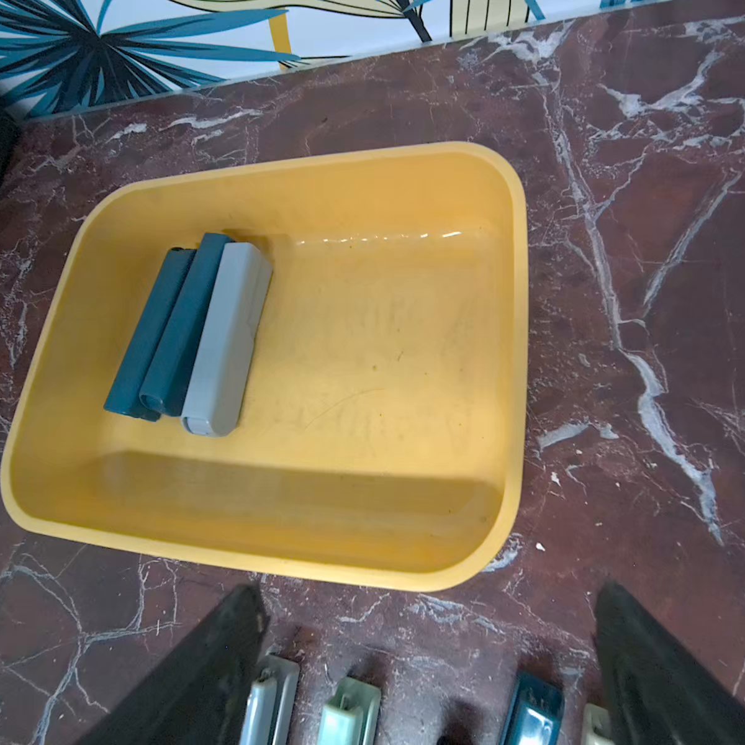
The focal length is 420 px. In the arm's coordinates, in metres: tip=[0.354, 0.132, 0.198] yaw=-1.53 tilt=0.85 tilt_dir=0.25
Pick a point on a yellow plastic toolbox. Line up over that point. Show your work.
Yellow plastic toolbox: at (361, 479)
Spot straight below the gripper: (479, 569)
Offset right in the picture ≈ -0.088 m
Offset up in the picture ≈ 0.048 m
Picture right, in the arm's axes = (cos(yaw), sin(yaw)) = (cos(-1.53), sin(-1.53)) = (0.041, -0.999)
Picture up, in the arm's axes = (-sin(yaw), cos(yaw)) = (0.999, 0.041)
Move = offset right × picture right + offset up × picture up = -0.088 × (0.041, -0.999) + 0.048 × (0.999, 0.041) = (0.044, 0.090) m
Target = tip + move = (0.354, 0.132) + (0.044, 0.090) = (0.398, 0.222) m
Length of the move = √(0.044² + 0.090²) = 0.100 m
Lined up already (within 0.02 m)? 0.100 ≥ 0.02, so no
